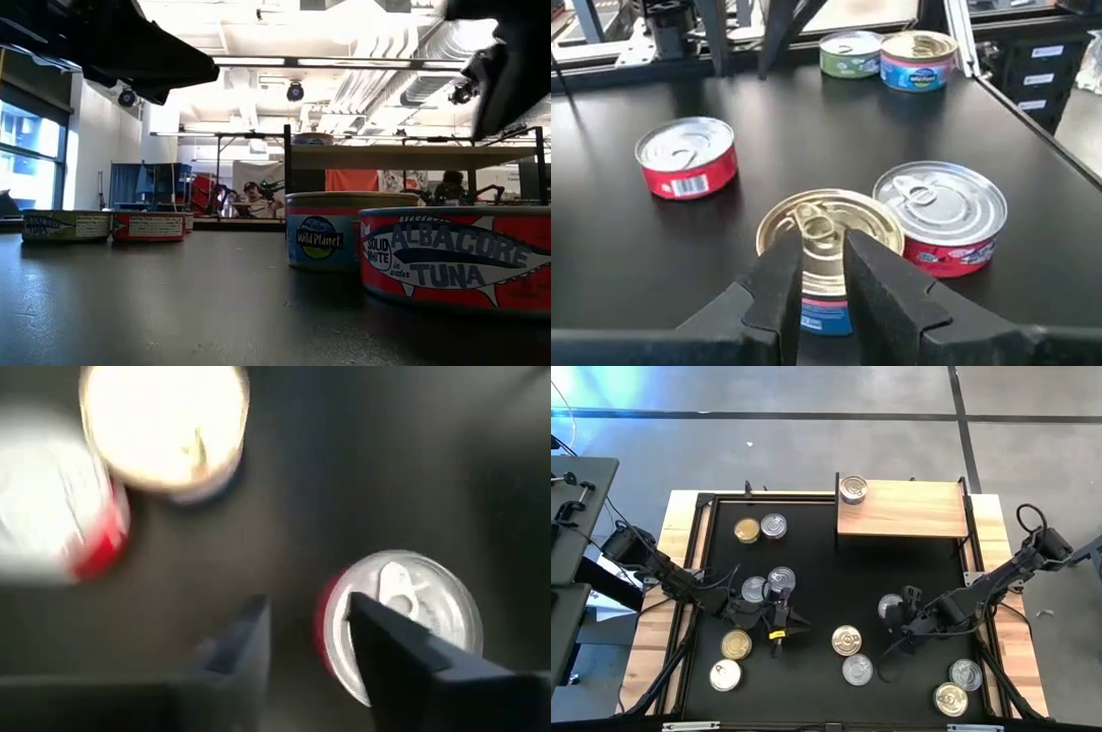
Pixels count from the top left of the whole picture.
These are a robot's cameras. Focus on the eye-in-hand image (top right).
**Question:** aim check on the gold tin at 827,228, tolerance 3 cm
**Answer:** no

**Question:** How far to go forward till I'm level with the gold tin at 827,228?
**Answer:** 13 cm

